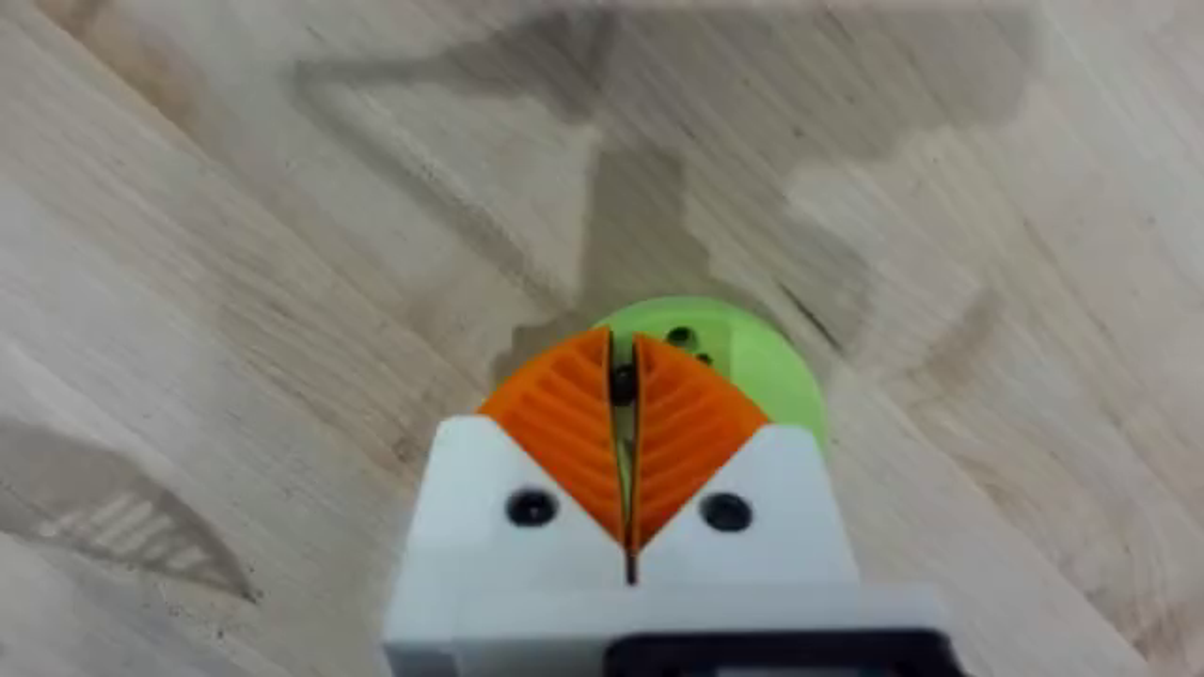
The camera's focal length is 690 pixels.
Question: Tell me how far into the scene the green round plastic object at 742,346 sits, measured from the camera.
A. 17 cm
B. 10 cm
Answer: A

